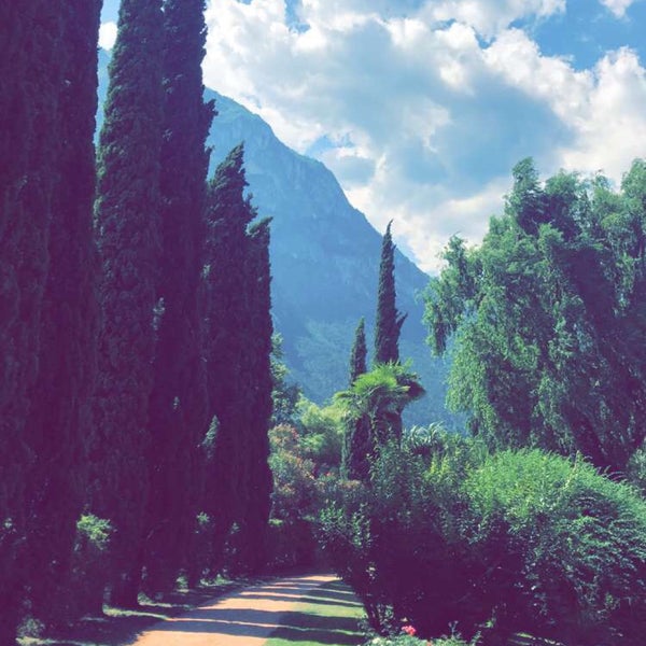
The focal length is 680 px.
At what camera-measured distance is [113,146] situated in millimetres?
15648

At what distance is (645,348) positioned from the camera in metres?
24.1

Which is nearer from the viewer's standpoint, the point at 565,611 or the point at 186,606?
the point at 565,611

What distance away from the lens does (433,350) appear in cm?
3120

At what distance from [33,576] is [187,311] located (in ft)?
27.3

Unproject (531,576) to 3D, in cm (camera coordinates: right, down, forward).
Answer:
(380, 463, 1243)

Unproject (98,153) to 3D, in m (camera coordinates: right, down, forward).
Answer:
(-5.27, -3.98, 15.98)

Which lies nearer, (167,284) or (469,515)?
(469,515)

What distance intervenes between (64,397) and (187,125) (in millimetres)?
10071

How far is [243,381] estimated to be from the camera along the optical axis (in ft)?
79.8

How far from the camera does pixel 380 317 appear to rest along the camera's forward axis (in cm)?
3831

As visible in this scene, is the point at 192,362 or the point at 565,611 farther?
the point at 192,362

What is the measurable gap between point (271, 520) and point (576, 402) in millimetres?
13923

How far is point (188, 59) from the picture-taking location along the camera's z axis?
19.0m

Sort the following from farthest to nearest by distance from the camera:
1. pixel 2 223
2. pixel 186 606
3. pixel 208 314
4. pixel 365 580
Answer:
pixel 208 314
pixel 186 606
pixel 365 580
pixel 2 223

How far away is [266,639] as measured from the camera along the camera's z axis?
1175cm

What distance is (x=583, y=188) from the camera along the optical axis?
27656 mm

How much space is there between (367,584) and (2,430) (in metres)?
7.26

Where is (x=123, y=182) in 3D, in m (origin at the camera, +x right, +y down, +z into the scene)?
(-4.51, -3.17, 15.38)

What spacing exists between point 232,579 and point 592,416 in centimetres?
1423

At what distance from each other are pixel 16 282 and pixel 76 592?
602cm

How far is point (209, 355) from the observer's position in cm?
2341

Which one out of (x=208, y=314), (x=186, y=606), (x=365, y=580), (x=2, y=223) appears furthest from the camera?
(x=208, y=314)
